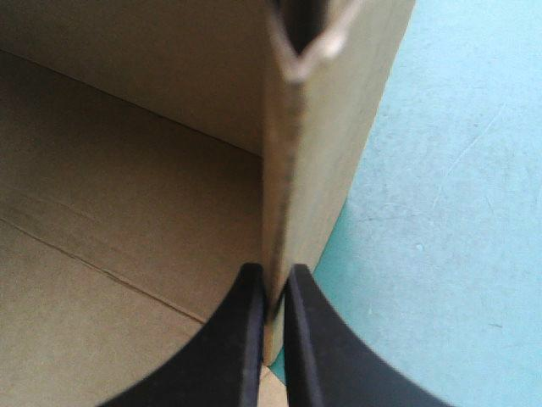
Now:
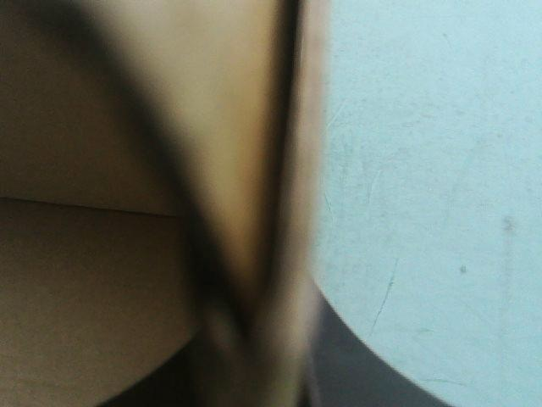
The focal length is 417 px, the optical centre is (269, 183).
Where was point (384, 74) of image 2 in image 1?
out of view
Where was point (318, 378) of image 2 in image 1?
on the gripper
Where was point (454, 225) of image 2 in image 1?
out of view
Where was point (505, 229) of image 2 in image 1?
out of view
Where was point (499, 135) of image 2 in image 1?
out of view
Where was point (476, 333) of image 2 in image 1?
out of view
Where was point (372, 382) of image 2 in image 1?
on the gripper
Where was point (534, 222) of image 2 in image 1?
out of view
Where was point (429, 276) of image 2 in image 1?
out of view
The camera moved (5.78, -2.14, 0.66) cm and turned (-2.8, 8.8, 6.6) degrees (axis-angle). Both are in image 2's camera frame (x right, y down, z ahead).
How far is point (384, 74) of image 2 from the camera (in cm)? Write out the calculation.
Match in image 1: out of view, so can't triangulate
Depth: about 28.1 cm
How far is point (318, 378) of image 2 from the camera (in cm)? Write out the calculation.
Match in image 1: it moves with the camera, so can't triangulate
Depth: about 6.7 cm
